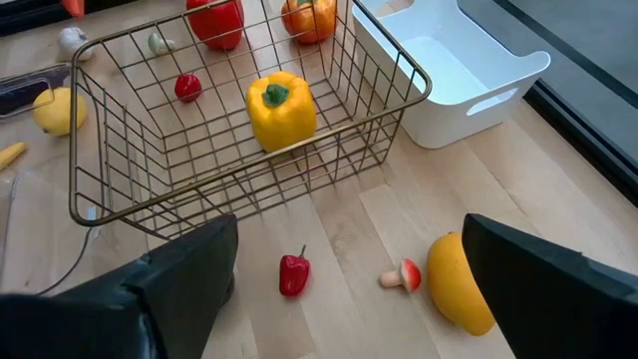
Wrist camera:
(1) What left-right shift would put the TCP in line with the yellow pepper near column 280, row 106? Answer in a sentence.
Solution: Seen from the wrist camera, the yellow pepper near column 280, row 106 is offset from the fingertips by 5.0 cm to the left.
(2) What left-right shift would put the TCP in line with the orange pepper near column 297, row 18? Answer in a sentence.
Solution: Seen from the wrist camera, the orange pepper near column 297, row 18 is offset from the fingertips by 4.2 cm to the left.
(3) How far do you have to raise or lower the gripper, in its own frame, to point straight at the yellow pepper near column 280, row 106? Answer in a sentence.
Solution: Relative to where the jaws point in the wrist view, the yellow pepper near column 280, row 106 is 1.1 cm up.
(4) Going 13 cm along the direction the fingers point: short of the yellow pepper near column 280, row 106 still?
Solution: Yes.
(5) Need depth of the orange pepper near column 297, row 18 from the camera. Answer in a sentence.
Solution: Relative to the camera, the orange pepper near column 297, row 18 sits at a depth of 44.7 cm.
